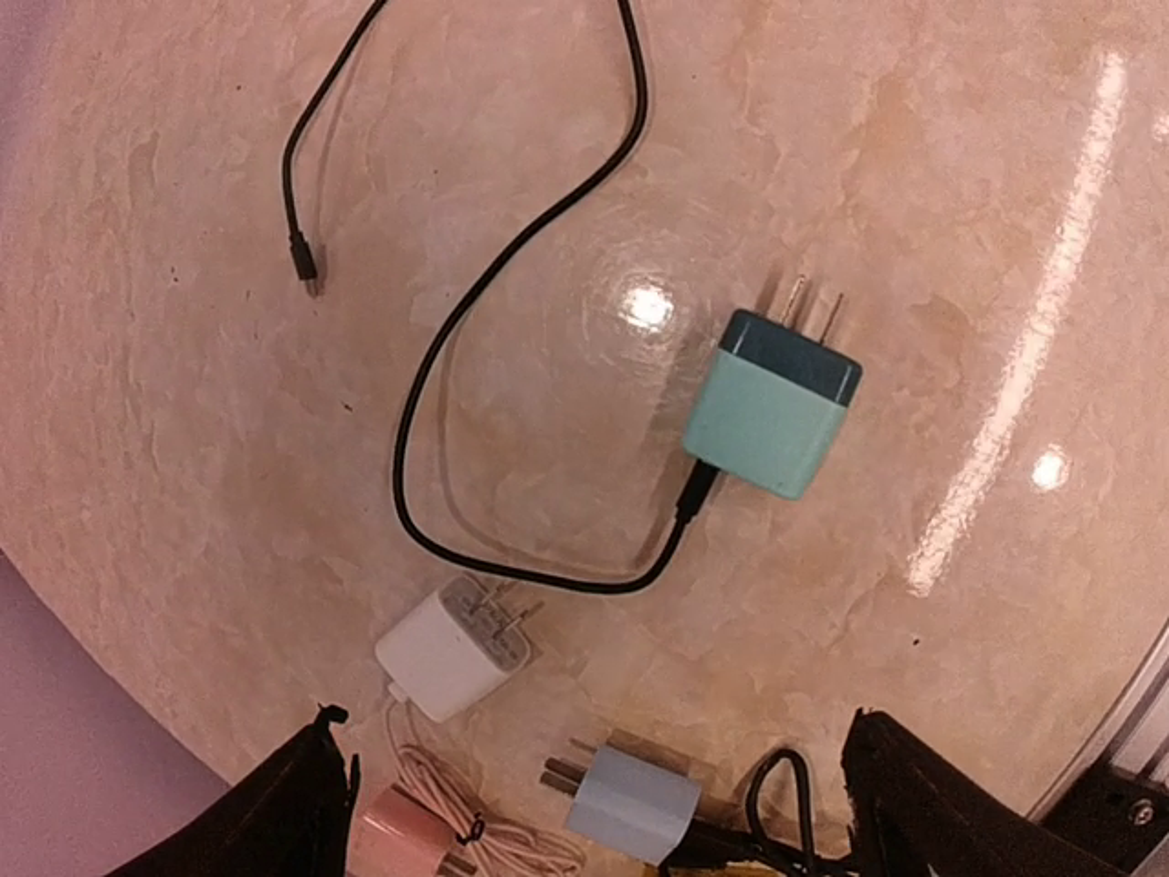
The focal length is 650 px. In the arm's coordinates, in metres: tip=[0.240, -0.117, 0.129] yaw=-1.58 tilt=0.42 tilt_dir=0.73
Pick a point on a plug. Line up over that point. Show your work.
Plug: at (769, 412)
Going straight down, the gripper lands at: (698, 533)
Offset right in the picture ≈ 0.023 m
Offset up in the picture ≈ 0.044 m
Picture right, in the arm's axes = (cos(yaw), sin(yaw)) = (cos(-1.58), sin(-1.58)) = (-0.009, -1.000)
Picture up, in the arm's axes = (-sin(yaw), cos(yaw)) = (1.000, -0.009)
Move = offset right · picture right + offset up · picture up = 0.023 · (-0.009, -1.000) + 0.044 · (1.000, -0.009) = (0.044, -0.023) m
Goal = tip + move = (0.240, -0.117) + (0.044, -0.023) = (0.284, -0.140) m
Distance to move = √(0.044² + (-0.023)²) = 0.050 m
Lined up already (within 0.02 m)? 0.050 ≥ 0.02, so no
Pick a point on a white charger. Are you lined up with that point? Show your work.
White charger: at (457, 647)
Going straight down, the gripper lands at: (698, 533)
Offset right in the picture ≈ -0.080 m
Offset up in the picture ≈ -0.040 m
Picture right, in the arm's axes = (cos(yaw), sin(yaw)) = (cos(-1.58), sin(-1.58)) = (-0.009, -1.000)
Picture up, in the arm's axes = (-sin(yaw), cos(yaw)) = (1.000, -0.009)
Move = offset right · picture right + offset up · picture up = -0.080 · (-0.009, -1.000) + (-0.040) · (1.000, -0.009) = (-0.039, 0.080) m
Goal = tip + move = (0.240, -0.117) + (-0.039, 0.080) = (0.201, -0.037) m
Distance to move = √((-0.039)² + 0.080²) = 0.089 m
Lined up (within 0.02 m)? 0.089 ≥ 0.02, so no
